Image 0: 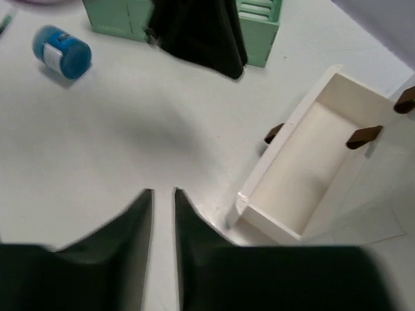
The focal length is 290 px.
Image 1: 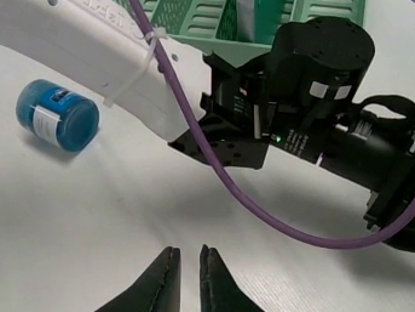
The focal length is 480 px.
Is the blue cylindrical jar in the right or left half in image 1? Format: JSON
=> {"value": "left"}
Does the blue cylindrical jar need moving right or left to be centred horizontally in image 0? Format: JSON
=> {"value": "right"}
